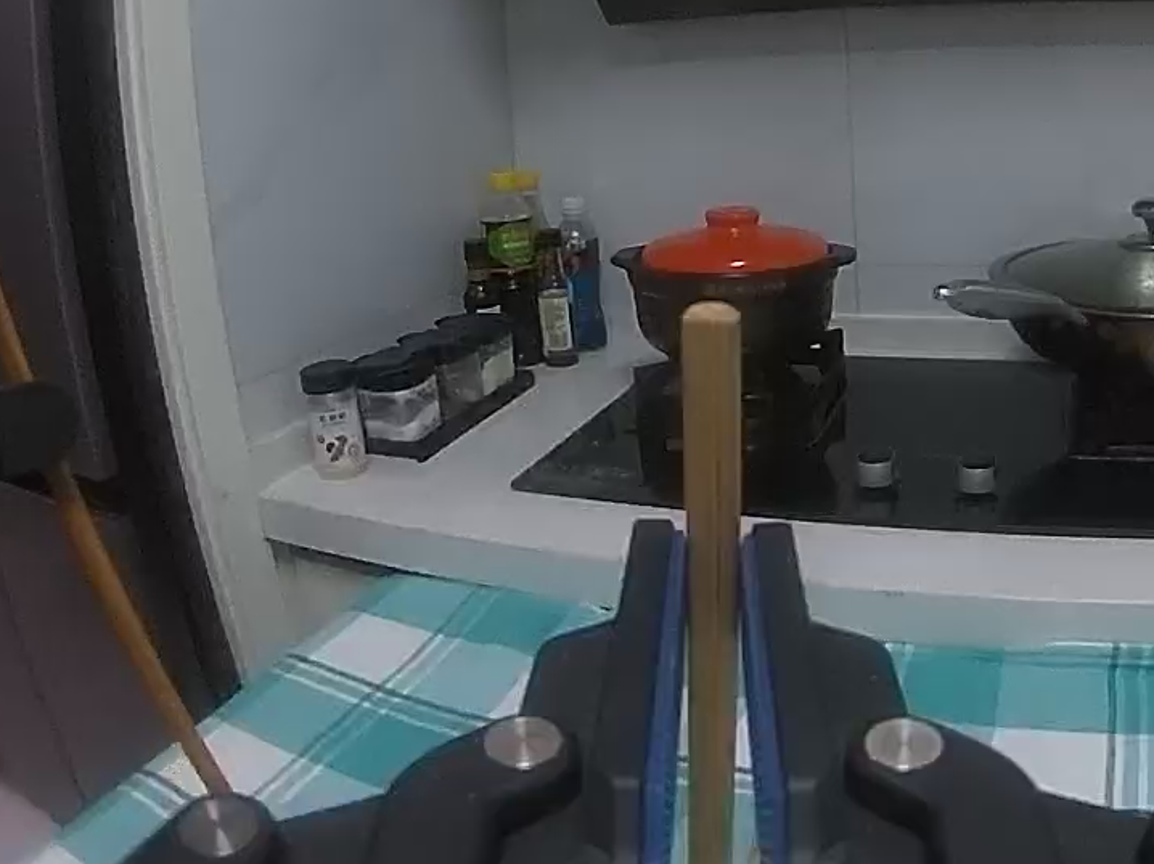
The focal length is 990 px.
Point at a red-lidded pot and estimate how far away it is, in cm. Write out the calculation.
Location: (780, 272)
Edge pixels: (626, 277), (833, 286)
Size in the image = sqrt((833 - 626)^2 + (286 - 277)^2) = 207 px
Real size ≈ 20.4 cm
Depth = focal length * real size / size in the image = 990 * 20.4 / 207 = 97.6 cm
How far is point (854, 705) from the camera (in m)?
0.094
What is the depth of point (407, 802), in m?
0.075
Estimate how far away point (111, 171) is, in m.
0.768
